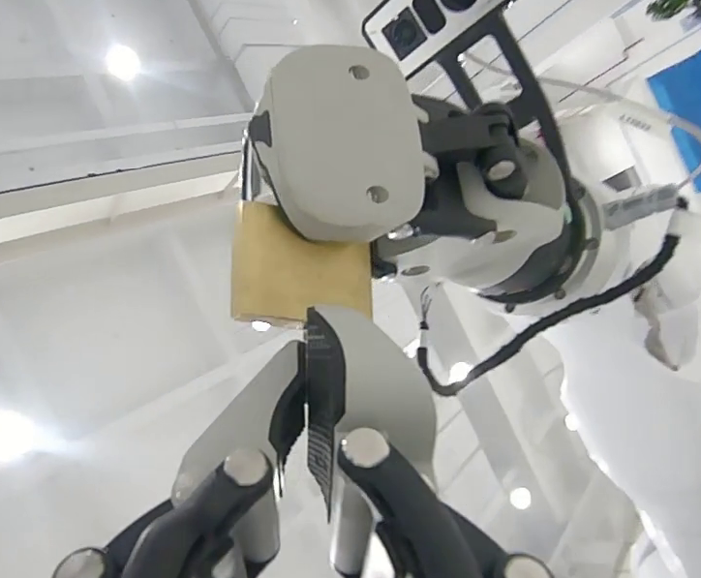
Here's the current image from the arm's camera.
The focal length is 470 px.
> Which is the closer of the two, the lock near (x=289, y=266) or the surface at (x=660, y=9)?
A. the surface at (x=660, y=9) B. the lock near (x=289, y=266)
B.
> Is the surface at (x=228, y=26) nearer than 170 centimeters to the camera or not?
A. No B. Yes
A.
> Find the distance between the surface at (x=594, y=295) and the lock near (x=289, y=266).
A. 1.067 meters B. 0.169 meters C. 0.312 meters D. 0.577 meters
B.
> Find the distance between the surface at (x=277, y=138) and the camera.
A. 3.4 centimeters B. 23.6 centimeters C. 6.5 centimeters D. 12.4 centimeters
D.
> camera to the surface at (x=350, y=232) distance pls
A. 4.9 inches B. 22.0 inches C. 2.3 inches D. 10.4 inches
A.
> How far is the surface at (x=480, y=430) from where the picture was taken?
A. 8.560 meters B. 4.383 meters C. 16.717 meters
B.
